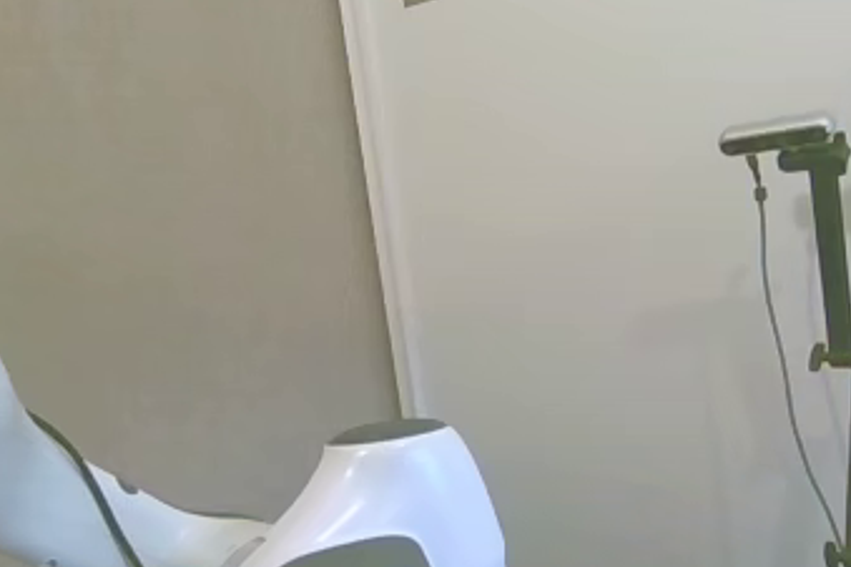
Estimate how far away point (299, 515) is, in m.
0.503
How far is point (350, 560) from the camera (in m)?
0.482
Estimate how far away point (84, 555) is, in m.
0.523
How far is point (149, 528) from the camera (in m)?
0.548
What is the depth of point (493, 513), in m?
0.550
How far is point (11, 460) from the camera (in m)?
0.458
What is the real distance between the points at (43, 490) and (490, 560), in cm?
23.6
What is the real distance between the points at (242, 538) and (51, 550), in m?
0.097
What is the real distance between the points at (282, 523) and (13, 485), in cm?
13.0
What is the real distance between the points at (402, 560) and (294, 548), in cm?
5.4
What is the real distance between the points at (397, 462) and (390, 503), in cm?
2.1
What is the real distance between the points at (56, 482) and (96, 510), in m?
0.027
